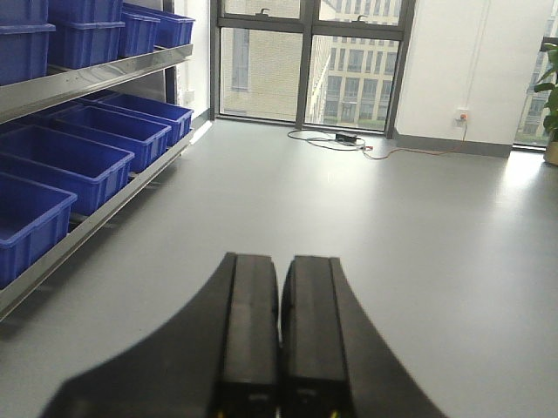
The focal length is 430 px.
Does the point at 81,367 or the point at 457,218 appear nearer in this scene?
the point at 81,367

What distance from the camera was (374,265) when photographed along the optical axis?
1.831 metres

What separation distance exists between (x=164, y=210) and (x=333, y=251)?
0.868m

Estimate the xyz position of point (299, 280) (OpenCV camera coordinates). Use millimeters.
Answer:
(7, 23, 111)

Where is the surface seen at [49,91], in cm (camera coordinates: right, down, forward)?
(-61.6, -27.4, 120.2)

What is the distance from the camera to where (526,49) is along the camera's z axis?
324.4 centimetres

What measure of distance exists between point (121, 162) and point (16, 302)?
67.7 centimetres

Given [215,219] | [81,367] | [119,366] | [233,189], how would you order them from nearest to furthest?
[119,366] < [81,367] < [215,219] < [233,189]

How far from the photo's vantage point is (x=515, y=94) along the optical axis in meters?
3.345

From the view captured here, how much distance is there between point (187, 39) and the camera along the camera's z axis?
248.8cm

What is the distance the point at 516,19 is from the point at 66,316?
346.8cm

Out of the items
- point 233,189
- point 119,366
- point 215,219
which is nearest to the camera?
point 119,366

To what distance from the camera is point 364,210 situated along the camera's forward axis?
2338 mm

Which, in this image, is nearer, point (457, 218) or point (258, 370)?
point (258, 370)

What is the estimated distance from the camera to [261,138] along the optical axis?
348.1cm

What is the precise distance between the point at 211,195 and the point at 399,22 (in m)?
2.187

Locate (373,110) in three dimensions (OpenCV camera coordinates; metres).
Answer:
(0.872, -0.691, 3.711)

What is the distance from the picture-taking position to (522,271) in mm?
1873

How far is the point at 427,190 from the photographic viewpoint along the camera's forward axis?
268.8 centimetres

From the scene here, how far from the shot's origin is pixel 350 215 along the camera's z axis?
226.5 cm

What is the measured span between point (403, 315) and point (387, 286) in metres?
0.171

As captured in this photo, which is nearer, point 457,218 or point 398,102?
point 457,218

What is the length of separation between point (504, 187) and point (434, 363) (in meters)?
1.872
